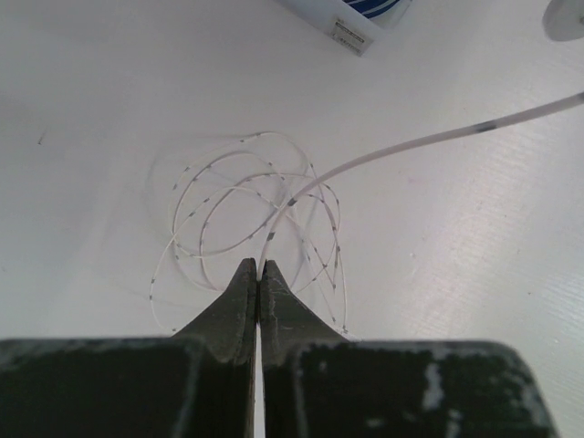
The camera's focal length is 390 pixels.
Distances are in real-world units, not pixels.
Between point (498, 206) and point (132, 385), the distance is thirty-two centimetres.
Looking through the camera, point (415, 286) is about thirty-one centimetres away.
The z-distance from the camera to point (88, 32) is twenty-seven centimetres.
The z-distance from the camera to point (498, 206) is thirty centimetres.
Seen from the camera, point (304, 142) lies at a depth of twenty-nine centimetres.
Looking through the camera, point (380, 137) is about twenty-nine centimetres away.
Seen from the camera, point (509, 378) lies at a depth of three centimetres.
